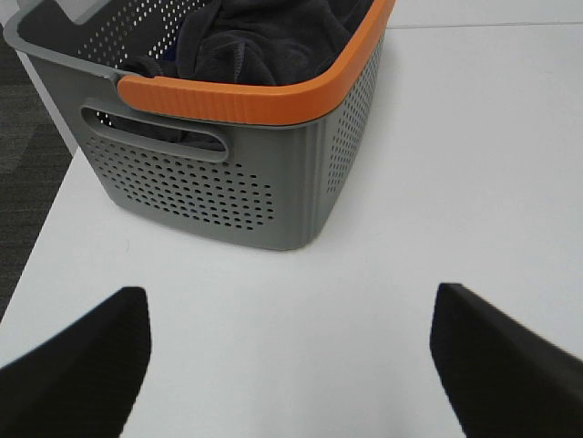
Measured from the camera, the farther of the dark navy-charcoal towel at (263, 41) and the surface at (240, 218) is the dark navy-charcoal towel at (263, 41).
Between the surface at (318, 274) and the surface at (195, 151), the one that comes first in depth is the surface at (195, 151).
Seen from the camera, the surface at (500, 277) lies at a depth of 40 centimetres.
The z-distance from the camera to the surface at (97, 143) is 38 centimetres.
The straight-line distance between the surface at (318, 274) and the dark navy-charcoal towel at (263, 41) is 29 centimetres.
